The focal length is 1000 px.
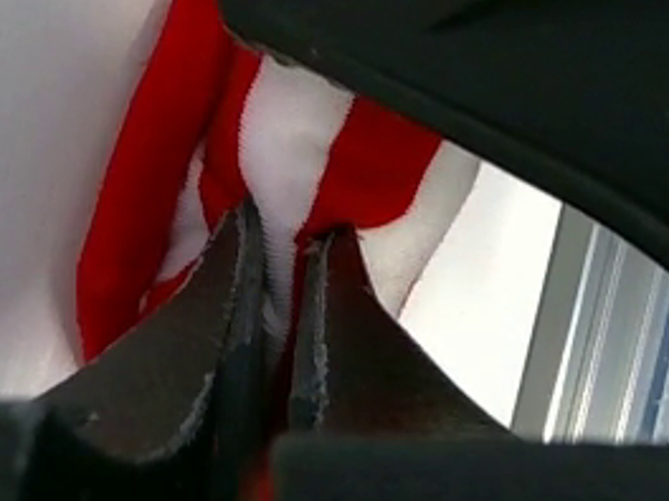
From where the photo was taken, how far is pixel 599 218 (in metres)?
0.100

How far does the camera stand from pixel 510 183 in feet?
0.770

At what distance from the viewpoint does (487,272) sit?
237mm

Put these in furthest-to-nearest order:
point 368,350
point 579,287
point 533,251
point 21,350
point 579,287 → point 533,251 → point 21,350 → point 368,350

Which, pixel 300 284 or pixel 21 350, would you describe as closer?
pixel 300 284

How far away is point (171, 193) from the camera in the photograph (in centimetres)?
14.9

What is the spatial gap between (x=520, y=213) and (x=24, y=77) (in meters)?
0.140

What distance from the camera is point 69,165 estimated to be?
0.469ft

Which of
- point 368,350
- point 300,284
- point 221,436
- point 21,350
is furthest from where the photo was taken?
point 21,350

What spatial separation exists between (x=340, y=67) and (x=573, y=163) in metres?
0.031

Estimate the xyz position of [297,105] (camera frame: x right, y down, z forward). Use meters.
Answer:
(-0.005, -0.020, 0.135)

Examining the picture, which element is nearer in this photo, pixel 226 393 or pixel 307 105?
pixel 226 393

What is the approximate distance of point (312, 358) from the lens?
9.3 cm

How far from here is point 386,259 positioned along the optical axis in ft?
0.478

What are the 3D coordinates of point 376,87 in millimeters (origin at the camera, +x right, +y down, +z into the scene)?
(5, -19, 116)

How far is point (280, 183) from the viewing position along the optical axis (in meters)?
0.136

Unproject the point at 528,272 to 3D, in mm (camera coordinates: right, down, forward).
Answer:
(49, 5, 251)

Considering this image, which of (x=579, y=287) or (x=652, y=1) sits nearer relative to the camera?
(x=652, y=1)

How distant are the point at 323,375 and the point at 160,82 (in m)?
0.071

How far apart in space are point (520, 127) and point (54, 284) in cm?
7.5

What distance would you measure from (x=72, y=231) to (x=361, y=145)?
45mm

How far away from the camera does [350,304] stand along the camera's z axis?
106 mm

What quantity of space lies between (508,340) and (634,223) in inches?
6.20
